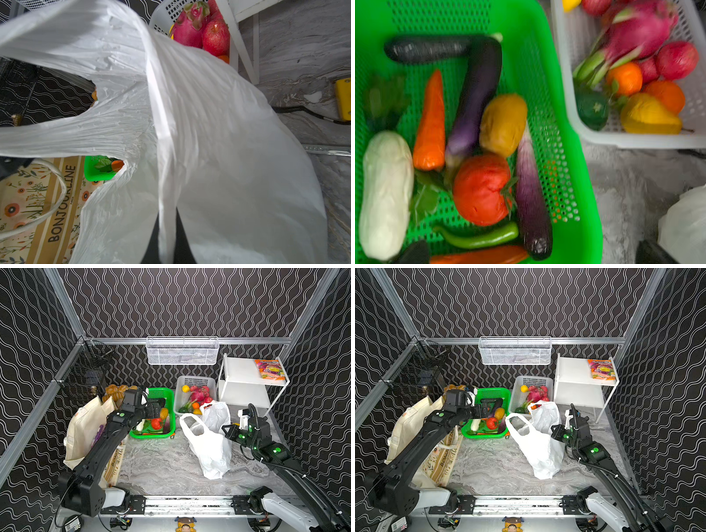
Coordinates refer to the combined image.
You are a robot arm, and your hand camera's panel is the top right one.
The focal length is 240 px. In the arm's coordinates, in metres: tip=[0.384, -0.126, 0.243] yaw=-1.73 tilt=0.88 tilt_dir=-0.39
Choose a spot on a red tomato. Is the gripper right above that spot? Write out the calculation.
Red tomato: pixel (482, 190)
Where the gripper would land: (483, 233)
Gap right in the picture: about -0.009 m
Gap up in the picture: about 0.042 m
Picture right, in the arm's axes = (cos(yaw), sin(yaw)) = (cos(-1.73), sin(-1.73)) = (-0.159, -0.987)
Picture up, in the arm's axes = (-sin(yaw), cos(yaw)) = (0.987, -0.159)
Move = gap right * picture right + gap up * picture up = -0.009 * (-0.159, -0.987) + 0.042 * (0.987, -0.159) = (0.043, 0.002) m
Target = tip + move = (0.384, -0.126) + (0.043, 0.002) = (0.427, -0.124) m
Distance to move = sqrt(0.043^2 + 0.002^2) = 0.043 m
Lined up (within 0.02 m)? 0.043 >= 0.02, so no
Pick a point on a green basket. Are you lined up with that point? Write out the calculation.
Green basket: pixel (584, 233)
Where the gripper would land: (483, 233)
Gap right in the picture: about 0.102 m
Gap up in the picture: about 0.000 m
Picture right, in the arm's axes = (cos(yaw), sin(yaw)) = (cos(-1.73), sin(-1.73)) = (-0.159, -0.987)
Picture up, in the arm's axes = (-sin(yaw), cos(yaw)) = (0.987, -0.159)
Move = gap right * picture right + gap up * picture up = 0.102 * (-0.159, -0.987) + 0.000 * (0.987, -0.159) = (-0.016, -0.101) m
Target = tip + move = (0.384, -0.126) + (-0.016, -0.101) = (0.368, -0.227) m
Distance to move = sqrt((-0.016)^2 + (-0.101)^2) = 0.102 m
Lined up (within 0.02 m)? 0.102 >= 0.02, so no
